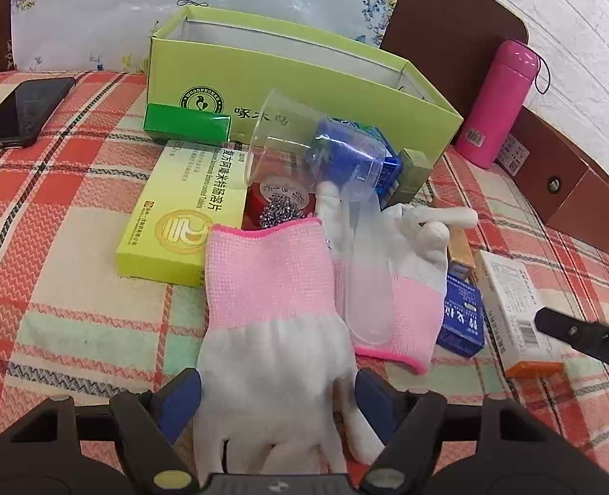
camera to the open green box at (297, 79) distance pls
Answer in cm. 26.7 cm
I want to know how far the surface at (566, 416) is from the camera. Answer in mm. 218 mm
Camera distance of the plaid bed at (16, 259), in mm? 165 mm
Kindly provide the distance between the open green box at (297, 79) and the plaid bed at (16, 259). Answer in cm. 23.9 cm
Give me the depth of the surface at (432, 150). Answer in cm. 33.0 cm
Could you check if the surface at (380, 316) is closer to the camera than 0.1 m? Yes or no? No
